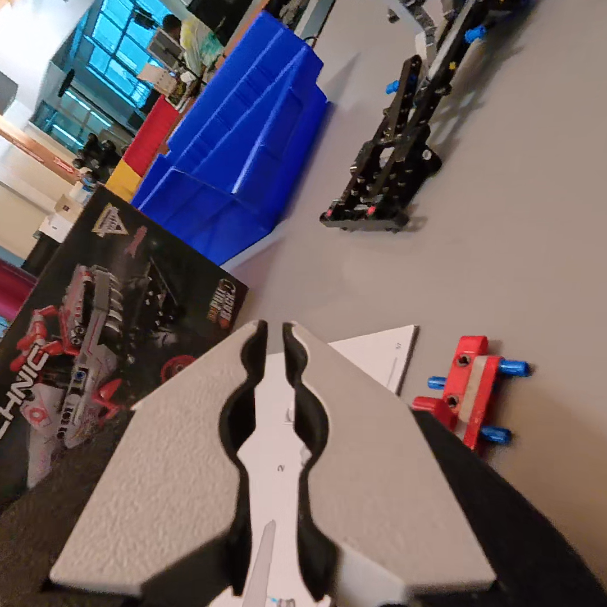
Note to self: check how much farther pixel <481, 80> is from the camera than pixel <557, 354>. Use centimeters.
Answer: 14.2
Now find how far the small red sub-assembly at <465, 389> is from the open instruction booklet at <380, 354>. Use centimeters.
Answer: 6.0
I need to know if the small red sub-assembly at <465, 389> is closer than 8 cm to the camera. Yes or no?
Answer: No.
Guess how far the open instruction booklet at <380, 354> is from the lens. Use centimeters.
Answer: 21.3
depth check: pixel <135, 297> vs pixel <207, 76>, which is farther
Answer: pixel <207, 76>
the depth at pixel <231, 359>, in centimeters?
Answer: 11.2
